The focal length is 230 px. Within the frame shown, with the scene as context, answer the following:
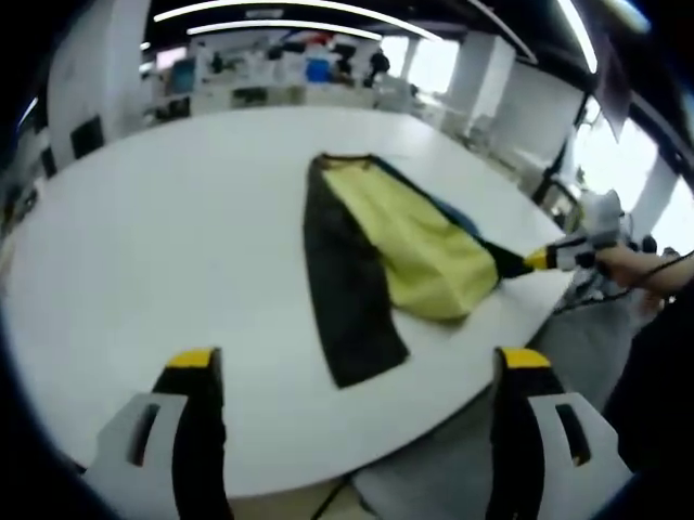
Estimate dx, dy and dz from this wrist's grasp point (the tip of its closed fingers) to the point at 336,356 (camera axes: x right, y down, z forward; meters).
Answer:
(-0.017, 0.056, 0.097)

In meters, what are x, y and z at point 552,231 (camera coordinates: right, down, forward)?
(0.667, -0.076, 0.569)

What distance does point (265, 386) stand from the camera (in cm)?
18.5

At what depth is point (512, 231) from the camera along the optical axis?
484 mm

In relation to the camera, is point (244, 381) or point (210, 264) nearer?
point (244, 381)

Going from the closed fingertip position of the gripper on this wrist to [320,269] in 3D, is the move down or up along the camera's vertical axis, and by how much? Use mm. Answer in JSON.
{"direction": "up", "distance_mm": 31}

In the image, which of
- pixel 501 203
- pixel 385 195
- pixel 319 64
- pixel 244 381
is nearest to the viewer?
pixel 244 381

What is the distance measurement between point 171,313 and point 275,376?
0.491ft

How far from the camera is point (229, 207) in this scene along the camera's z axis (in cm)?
34.7

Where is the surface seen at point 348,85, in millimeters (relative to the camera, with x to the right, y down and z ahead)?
(-78, -1823, 2011)

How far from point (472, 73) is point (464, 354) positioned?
4772 millimetres

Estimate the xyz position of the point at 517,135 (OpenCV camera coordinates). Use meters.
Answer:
(3.152, -2.295, 3.233)

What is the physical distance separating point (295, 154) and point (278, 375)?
1.620ft

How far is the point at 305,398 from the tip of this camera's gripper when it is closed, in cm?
11.7

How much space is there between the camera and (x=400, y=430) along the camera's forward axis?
6.93 inches

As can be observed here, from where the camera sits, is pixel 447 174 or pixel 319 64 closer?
pixel 447 174

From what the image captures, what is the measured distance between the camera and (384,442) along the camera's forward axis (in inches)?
6.51

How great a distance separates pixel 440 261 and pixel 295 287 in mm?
218

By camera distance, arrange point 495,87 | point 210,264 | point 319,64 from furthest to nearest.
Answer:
point 495,87, point 319,64, point 210,264

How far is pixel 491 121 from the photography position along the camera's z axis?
10.382 feet

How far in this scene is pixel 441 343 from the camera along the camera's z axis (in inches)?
9.96

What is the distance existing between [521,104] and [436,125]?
2.434 meters

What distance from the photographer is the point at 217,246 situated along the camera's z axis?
0.943ft

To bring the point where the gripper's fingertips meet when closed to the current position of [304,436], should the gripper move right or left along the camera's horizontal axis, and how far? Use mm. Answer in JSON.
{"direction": "left", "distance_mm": 45}

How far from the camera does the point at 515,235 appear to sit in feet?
1.553

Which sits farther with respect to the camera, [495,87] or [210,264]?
[495,87]

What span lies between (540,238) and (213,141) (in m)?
0.990
